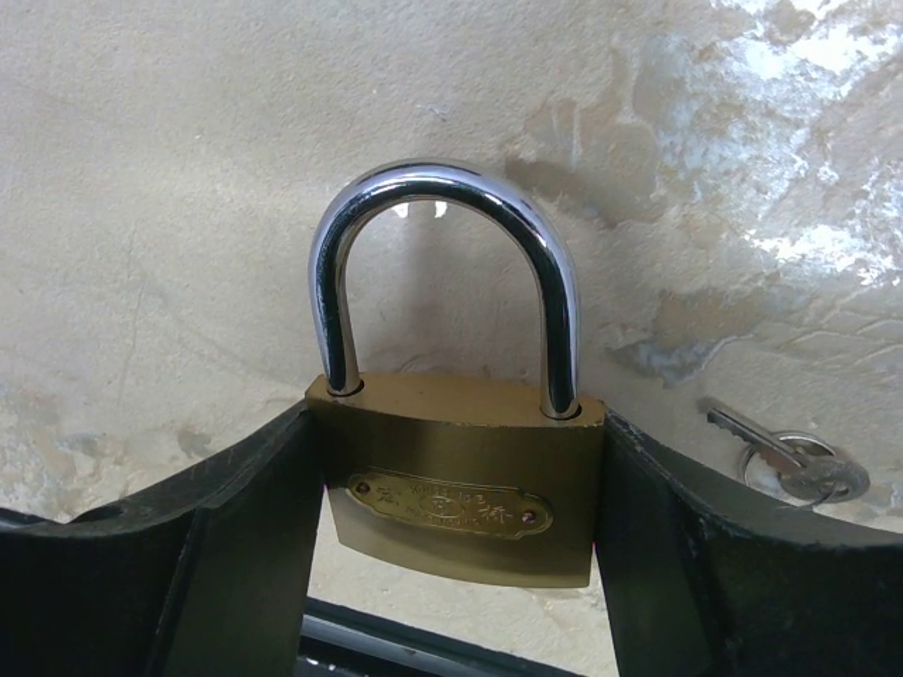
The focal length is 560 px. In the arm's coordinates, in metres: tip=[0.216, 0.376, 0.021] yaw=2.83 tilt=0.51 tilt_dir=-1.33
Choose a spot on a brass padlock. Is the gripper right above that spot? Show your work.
Brass padlock: pixel (462, 478)
Spot straight below the gripper: (457, 413)
Gap right in the picture: about 0.009 m
Gap up in the picture: about 0.002 m
Picture right, in the arm's axes = (cos(yaw), sin(yaw)) = (cos(2.83), sin(2.83)) = (-0.952, 0.307)
Picture up, in the arm's axes = (-sin(yaw), cos(yaw)) = (-0.307, -0.952)
Move = gap right * picture right + gap up * picture up = 0.009 * (-0.952, 0.307) + 0.002 * (-0.307, -0.952) = (-0.009, 0.001) m
New position = tip + move = (0.216, 0.376) + (-0.009, 0.001) = (0.207, 0.377) m
Length of the move = sqrt((-0.009)^2 + 0.001^2) = 0.009 m
Lined up (within 0.02 m)? 0.009 < 0.02, so yes
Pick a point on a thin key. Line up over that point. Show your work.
Thin key: pixel (779, 454)
Spot straight below the gripper: (457, 413)
Gap right in the picture: about 0.082 m
Gap up in the picture: about -0.005 m
Picture right, in the arm's axes = (cos(yaw), sin(yaw)) = (cos(2.83), sin(2.83)) = (-0.952, 0.307)
Picture up, in the arm's axes = (-sin(yaw), cos(yaw)) = (-0.307, -0.952)
Move = gap right * picture right + gap up * picture up = 0.082 * (-0.952, 0.307) + (-0.005) * (-0.307, -0.952) = (-0.077, 0.030) m
New position = tip + move = (0.216, 0.376) + (-0.077, 0.030) = (0.139, 0.406) m
Length of the move = sqrt((-0.077)^2 + 0.030^2) = 0.083 m
Already lined up (within 0.02 m)? 0.083 >= 0.02, so no
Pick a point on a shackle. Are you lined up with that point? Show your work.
Shackle: pixel (392, 184)
Spot straight below the gripper: (457, 413)
Gap right in the picture: about -0.004 m
Gap up in the picture: about 0.064 m
Picture right, in the arm's axes = (cos(yaw), sin(yaw)) = (cos(2.83), sin(2.83)) = (-0.952, 0.307)
Picture up, in the arm's axes = (-sin(yaw), cos(yaw)) = (-0.307, -0.952)
Move = gap right * picture right + gap up * picture up = -0.004 * (-0.952, 0.307) + 0.064 * (-0.307, -0.952) = (-0.016, -0.062) m
New position = tip + move = (0.216, 0.376) + (-0.016, -0.062) = (0.200, 0.314) m
Length of the move = sqrt((-0.016)^2 + (-0.062)^2) = 0.064 m
Lined up (within 0.02 m)? 0.064 >= 0.02, so no
